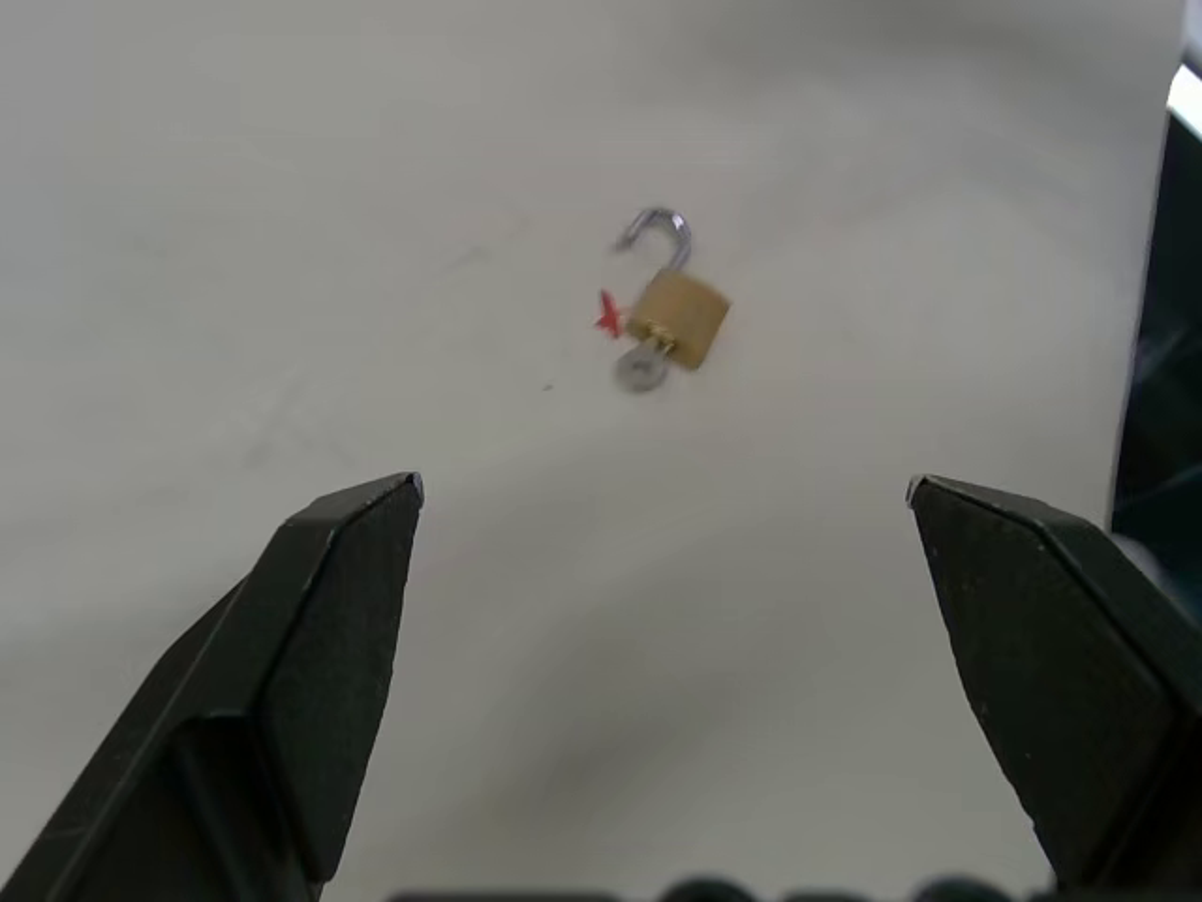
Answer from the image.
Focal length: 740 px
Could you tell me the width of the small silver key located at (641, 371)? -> My estimate is 1.4 centimetres.
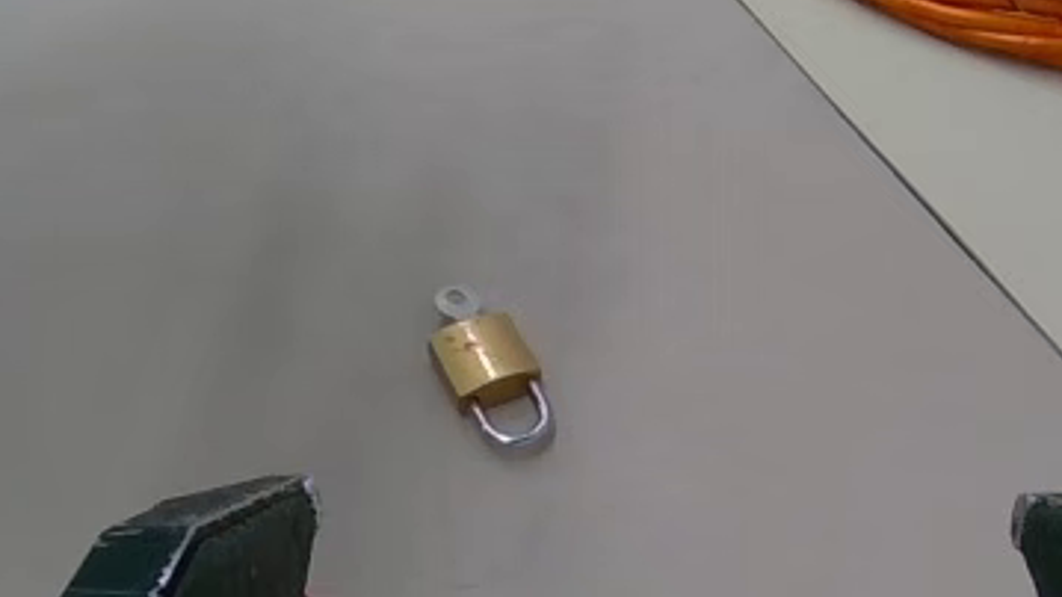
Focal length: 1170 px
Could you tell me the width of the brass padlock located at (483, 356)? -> My estimate is 2.2 centimetres.
